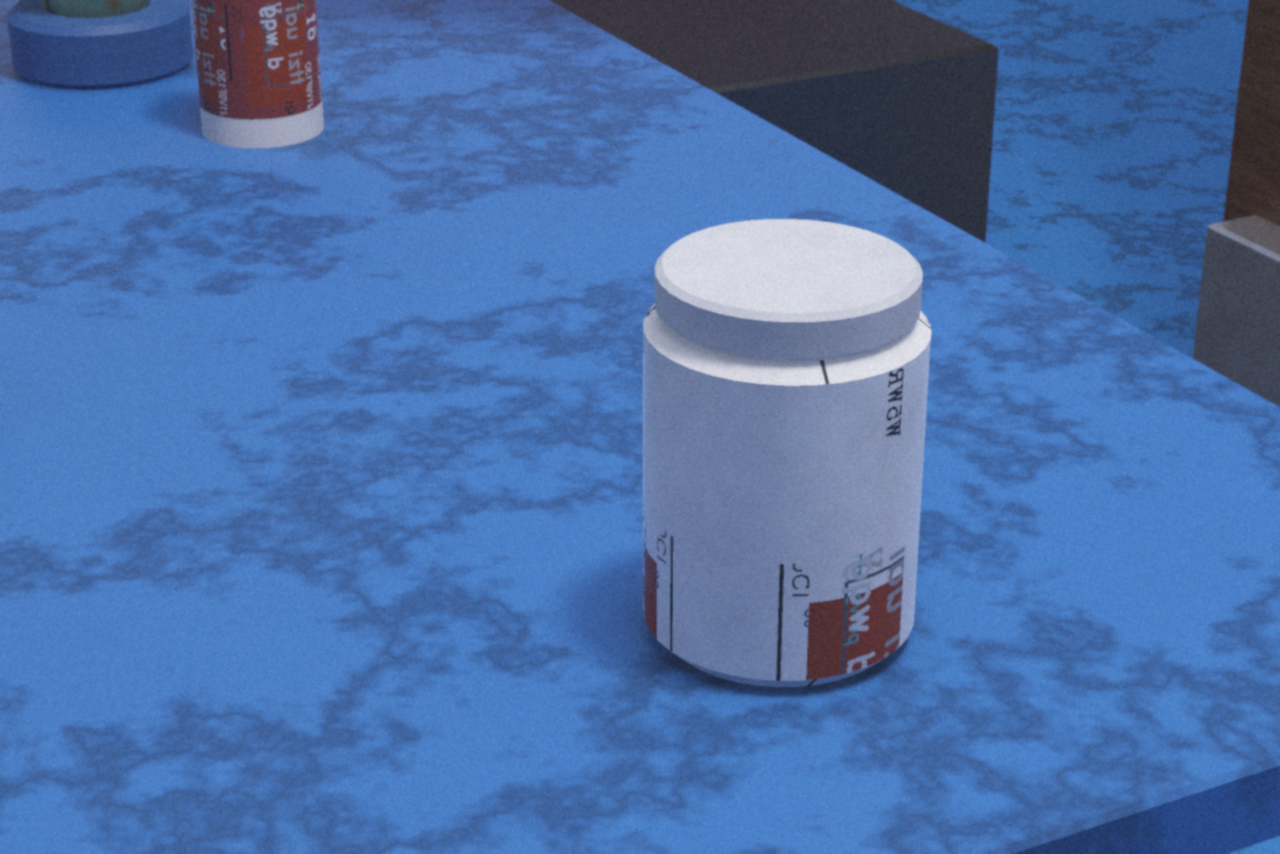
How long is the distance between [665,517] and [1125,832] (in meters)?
0.162

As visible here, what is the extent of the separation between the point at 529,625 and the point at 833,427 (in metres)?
0.135

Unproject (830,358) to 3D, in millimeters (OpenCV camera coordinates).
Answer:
(54, -20, 661)

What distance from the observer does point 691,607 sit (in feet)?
2.300

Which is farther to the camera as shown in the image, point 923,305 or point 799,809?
point 923,305

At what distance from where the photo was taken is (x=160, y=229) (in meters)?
1.063

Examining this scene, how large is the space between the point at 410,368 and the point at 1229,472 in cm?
31.9

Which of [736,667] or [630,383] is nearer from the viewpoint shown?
[736,667]

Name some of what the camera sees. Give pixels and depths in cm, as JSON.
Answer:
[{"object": "jar", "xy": [783, 450], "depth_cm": 66.6}]

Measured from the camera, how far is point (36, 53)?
1.250 metres

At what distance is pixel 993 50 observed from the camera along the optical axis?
6.838 ft

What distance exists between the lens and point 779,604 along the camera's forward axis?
0.688 meters

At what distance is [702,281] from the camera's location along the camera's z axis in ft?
2.215

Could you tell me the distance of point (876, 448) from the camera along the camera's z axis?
675 millimetres

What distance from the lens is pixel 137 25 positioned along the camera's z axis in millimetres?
1249

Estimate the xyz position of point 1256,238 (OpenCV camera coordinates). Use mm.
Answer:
(581, -178, 2182)

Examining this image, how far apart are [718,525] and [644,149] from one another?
0.512 metres

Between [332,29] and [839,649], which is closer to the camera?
[839,649]
